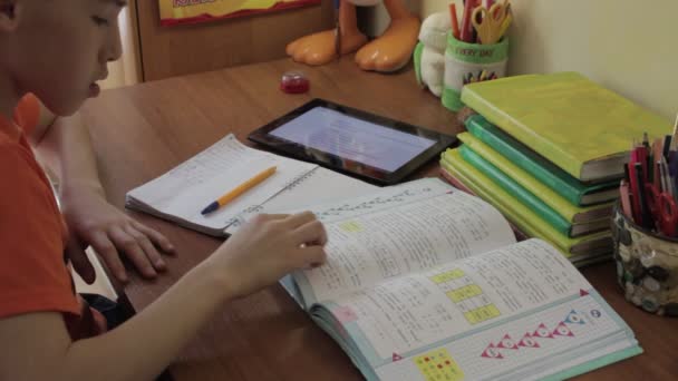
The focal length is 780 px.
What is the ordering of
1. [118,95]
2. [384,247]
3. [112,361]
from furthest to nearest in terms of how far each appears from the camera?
[118,95], [384,247], [112,361]

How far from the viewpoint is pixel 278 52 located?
1.53m

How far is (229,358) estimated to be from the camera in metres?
0.74

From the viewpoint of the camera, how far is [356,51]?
56.4 inches

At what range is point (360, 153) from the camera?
1.08 m

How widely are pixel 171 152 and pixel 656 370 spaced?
0.68 meters

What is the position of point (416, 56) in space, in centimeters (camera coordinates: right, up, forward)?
(13, 22, 127)

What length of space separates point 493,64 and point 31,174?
2.28 feet

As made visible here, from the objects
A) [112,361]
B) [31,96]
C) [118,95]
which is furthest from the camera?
[118,95]

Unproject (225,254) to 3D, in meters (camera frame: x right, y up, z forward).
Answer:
(-0.11, -0.06, 0.78)

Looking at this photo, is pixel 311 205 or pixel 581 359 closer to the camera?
pixel 581 359

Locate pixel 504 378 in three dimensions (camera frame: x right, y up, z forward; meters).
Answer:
(0.15, -0.17, 0.69)

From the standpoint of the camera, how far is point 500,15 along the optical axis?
1.14 meters

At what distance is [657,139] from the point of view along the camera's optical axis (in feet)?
2.62

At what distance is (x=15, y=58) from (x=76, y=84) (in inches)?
2.5

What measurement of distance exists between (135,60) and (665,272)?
104cm

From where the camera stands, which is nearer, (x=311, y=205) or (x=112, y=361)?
(x=112, y=361)

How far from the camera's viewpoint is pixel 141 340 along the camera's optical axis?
0.71 m

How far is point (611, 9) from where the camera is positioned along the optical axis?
3.38 feet

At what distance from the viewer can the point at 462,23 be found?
1160 millimetres

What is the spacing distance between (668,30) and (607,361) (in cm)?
45

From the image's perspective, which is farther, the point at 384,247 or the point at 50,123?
the point at 50,123

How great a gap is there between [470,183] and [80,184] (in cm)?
49
